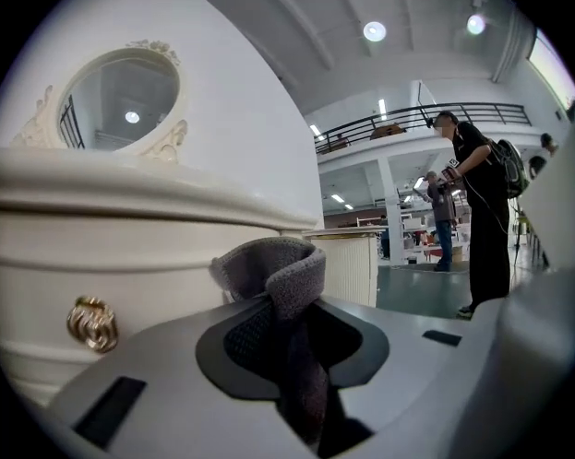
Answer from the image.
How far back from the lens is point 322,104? That's 3.52m.
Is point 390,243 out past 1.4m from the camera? yes
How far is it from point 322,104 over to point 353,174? Around 2.66m.
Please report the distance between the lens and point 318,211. Its depth is about 1.43m.
